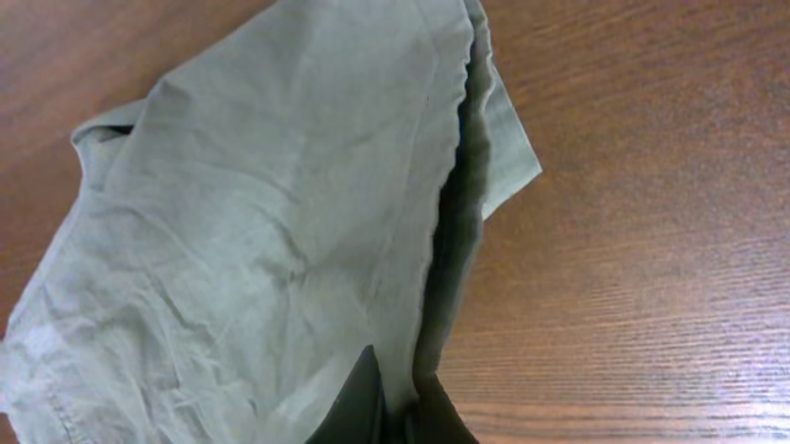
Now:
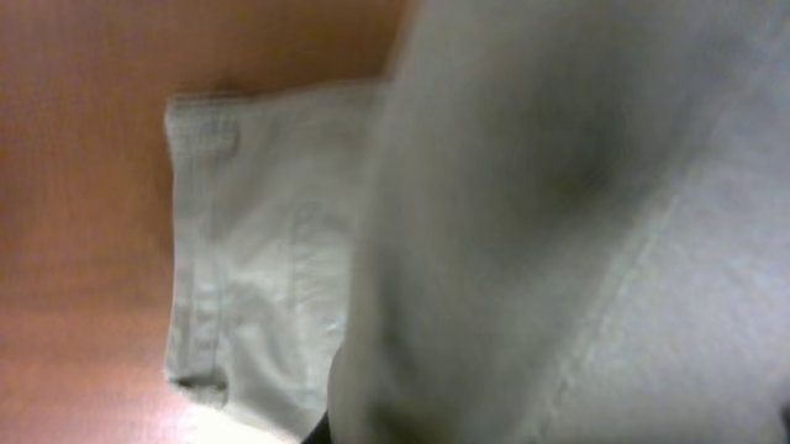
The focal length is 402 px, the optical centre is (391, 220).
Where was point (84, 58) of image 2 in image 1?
[33, 224]
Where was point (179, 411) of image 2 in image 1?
out of view
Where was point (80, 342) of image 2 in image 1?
out of view
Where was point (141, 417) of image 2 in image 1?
out of view
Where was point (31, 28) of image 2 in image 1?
out of view
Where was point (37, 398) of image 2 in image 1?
out of view
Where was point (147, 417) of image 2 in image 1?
out of view
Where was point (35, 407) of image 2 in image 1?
out of view
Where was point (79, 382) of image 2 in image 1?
out of view
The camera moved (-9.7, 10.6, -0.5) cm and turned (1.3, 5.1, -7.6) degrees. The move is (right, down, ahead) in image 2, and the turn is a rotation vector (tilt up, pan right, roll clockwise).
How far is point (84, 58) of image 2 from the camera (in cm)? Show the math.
Match in image 1: (33, 224)
Lens distortion: small
Corrected for the turn = (33, 224) rotated by (-1.3, -5.1, 7.6) degrees = (-34, 180)
Disparity in y = 180 - 58 = 122 px
Pixels from centre = 180 - 220 = -40 px
Depth = (focal length * move down - pixels from centre * move ahead) / disparity = (402 * 10.6 - (-40) * (-0.5)) / 122 = (4261.2 - 20) / 122 = 4241.2 / 122 = 34.8 cm
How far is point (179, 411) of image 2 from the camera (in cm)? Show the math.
Match in image 1: out of view, so can't triangulate
Depth by eye ≈ 33.1 cm
